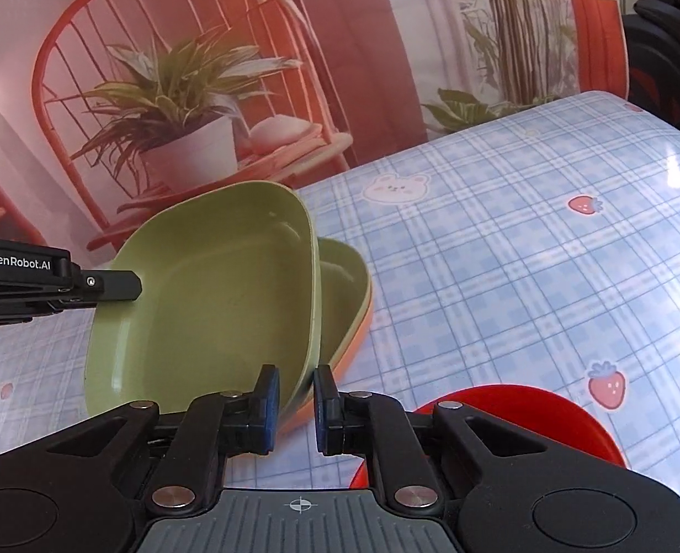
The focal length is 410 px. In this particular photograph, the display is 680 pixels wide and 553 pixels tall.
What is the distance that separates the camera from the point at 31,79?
0.41 meters

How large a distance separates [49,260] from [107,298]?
0.147 feet

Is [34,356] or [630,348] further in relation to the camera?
[34,356]

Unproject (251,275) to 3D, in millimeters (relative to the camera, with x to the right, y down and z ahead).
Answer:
(-45, -1, 210)

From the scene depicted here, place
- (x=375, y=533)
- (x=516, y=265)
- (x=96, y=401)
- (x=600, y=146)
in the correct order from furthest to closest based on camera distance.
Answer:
(x=600, y=146) → (x=516, y=265) → (x=96, y=401) → (x=375, y=533)

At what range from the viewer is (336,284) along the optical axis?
28.2cm

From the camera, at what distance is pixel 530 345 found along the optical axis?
23.6cm

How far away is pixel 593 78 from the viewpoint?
21.02 inches

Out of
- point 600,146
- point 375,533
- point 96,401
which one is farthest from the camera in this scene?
point 600,146

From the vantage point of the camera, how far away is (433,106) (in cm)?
57.1

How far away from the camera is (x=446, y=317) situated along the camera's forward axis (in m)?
0.27

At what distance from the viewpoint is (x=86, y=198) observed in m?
0.57

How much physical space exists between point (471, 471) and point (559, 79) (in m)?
0.68

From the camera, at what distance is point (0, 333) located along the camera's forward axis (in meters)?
0.46

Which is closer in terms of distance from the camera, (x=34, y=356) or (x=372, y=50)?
(x=34, y=356)

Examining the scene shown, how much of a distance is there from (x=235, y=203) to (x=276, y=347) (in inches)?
3.34

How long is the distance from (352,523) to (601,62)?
2.421ft

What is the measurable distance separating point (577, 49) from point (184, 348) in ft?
2.22

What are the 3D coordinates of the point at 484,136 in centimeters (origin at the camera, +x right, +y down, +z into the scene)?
(16.0, -15.0, 41.4)

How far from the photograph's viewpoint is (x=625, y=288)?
23.6cm

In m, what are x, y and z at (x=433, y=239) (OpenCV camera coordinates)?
(0.075, -0.030, 0.327)

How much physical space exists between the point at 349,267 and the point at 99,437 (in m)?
0.22
